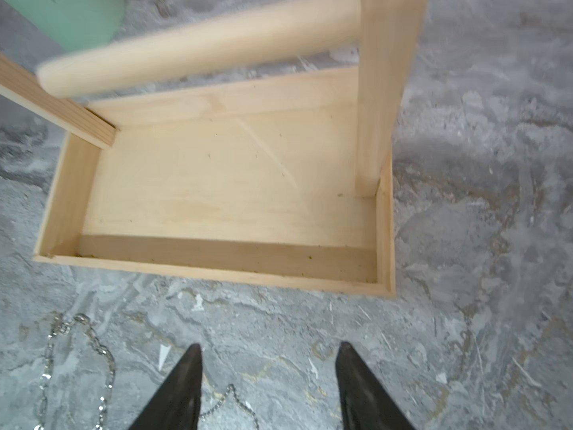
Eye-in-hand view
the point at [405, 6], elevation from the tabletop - 15.2 centimeters.
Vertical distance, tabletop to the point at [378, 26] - 14.8 centimeters.
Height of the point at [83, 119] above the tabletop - 4.4 centimeters.
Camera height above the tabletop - 21.7 centimeters.
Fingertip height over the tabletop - 11.6 centimeters.
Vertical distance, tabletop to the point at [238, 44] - 14.5 centimeters.
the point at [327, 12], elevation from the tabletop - 14.8 centimeters.
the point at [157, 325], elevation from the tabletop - 0.0 centimeters.
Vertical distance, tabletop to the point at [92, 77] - 14.6 centimeters.
